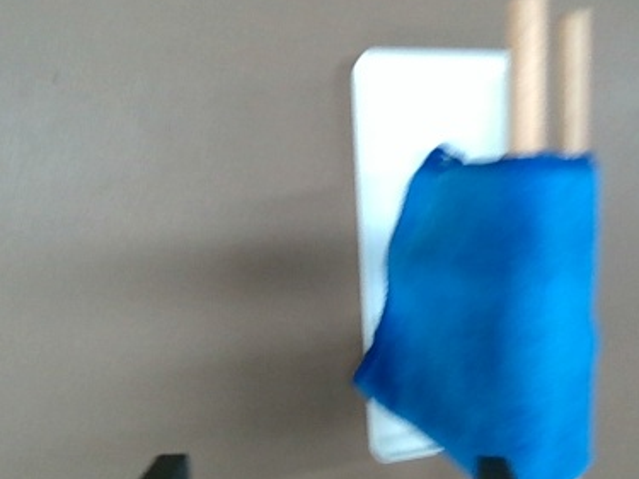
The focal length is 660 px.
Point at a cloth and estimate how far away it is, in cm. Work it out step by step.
Position in the image: (479, 355)
Opposite edges: (471, 474), (481, 162)
Span in the image = √((481 − 471)² + (474 − 162)²) = 312 px
True span ≈ 14.2 cm
Depth = focal length × true span / span in the image = 660 × 14.2 / 312 = 30.0 cm
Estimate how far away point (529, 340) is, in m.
0.276
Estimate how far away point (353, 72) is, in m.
0.384
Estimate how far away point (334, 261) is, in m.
0.391
